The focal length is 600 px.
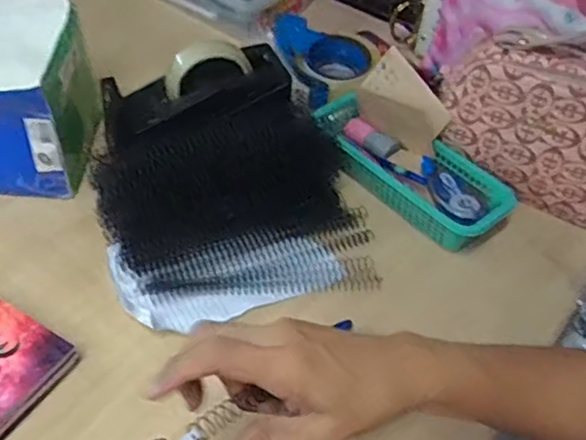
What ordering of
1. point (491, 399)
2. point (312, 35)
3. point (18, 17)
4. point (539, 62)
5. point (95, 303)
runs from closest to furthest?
point (491, 399), point (95, 303), point (539, 62), point (18, 17), point (312, 35)

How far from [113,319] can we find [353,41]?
47.3 cm

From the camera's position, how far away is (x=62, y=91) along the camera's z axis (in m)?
0.592

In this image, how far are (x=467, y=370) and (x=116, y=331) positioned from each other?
0.305 meters

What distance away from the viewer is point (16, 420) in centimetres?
44.8

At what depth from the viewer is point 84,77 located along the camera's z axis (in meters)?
0.653

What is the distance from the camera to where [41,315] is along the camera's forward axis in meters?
0.532

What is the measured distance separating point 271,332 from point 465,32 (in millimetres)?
530

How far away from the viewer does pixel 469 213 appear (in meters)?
0.616

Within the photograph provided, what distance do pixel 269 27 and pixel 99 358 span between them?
0.515 m

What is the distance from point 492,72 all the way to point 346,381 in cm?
40.7

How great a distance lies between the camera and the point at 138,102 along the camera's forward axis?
650 millimetres

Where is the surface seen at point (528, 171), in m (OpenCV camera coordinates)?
(0.246, -0.050, 0.650)

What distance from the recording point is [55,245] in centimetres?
58.9

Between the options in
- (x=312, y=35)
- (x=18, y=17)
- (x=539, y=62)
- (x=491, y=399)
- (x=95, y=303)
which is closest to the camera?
(x=491, y=399)

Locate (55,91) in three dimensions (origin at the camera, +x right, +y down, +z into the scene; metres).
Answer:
(-0.230, -0.124, 0.577)

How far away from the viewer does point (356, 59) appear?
779 mm

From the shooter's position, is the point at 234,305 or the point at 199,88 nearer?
the point at 234,305

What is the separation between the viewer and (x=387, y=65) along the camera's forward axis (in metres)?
0.693

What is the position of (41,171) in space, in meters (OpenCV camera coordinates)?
(-0.257, -0.049, 0.603)

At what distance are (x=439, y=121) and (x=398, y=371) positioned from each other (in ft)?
1.268

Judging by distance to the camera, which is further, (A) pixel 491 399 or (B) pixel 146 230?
(B) pixel 146 230
